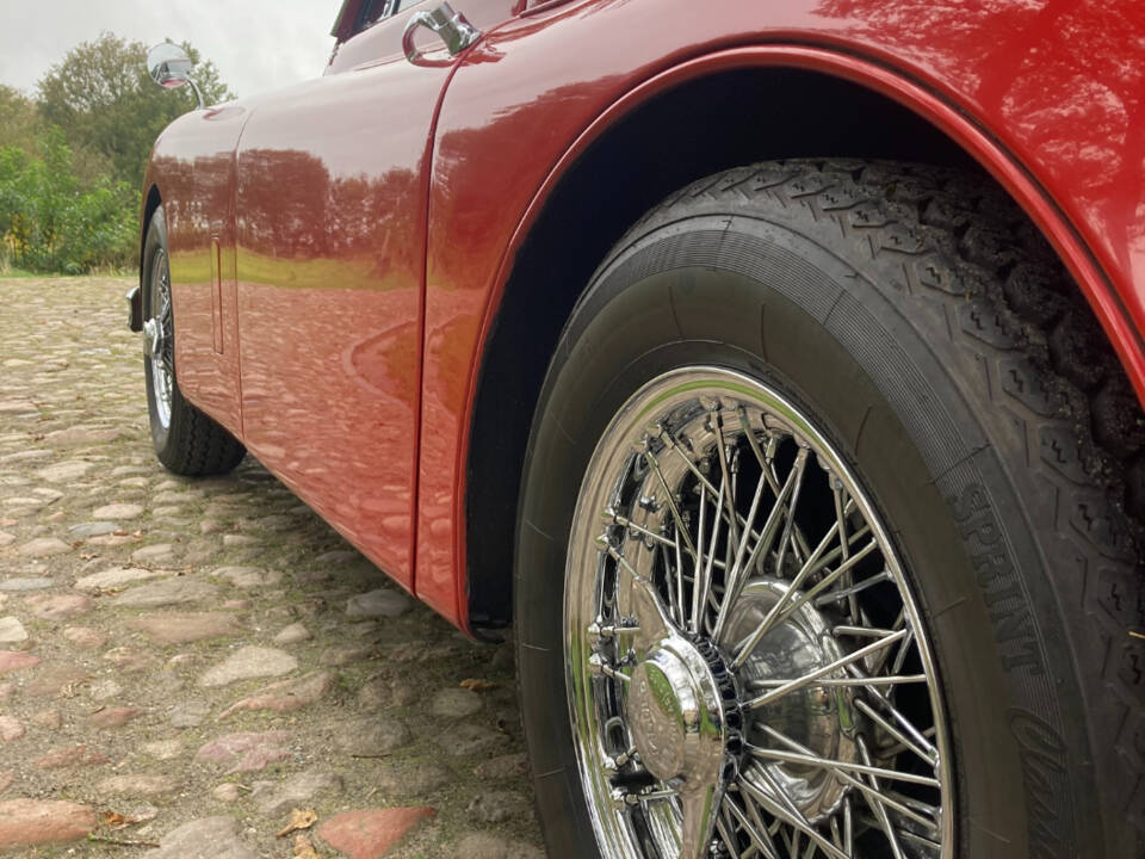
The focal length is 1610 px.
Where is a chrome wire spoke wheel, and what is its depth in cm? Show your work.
Location: (160, 338)
Edges: (160, 249), (165, 428)
Span in pixels = √((165 - 160)² + (428 - 249)²) = 179 px
True span ≈ 38.6 cm
Depth = focal length × true span / span in pixels = 1610 × 38.6 / 179 = 347.2 cm
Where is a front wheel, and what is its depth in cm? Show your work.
Location: (163, 393)
Edges: (152, 216), (197, 474)
Span in pixels = √((197 - 152)² + (474 - 216)²) = 262 px
True span ≈ 56.0 cm
Depth = focal length × true span / span in pixels = 1610 × 56.0 / 262 = 344.1 cm
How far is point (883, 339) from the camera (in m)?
1.724
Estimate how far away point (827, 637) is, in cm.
186.0
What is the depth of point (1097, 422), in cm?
167.2
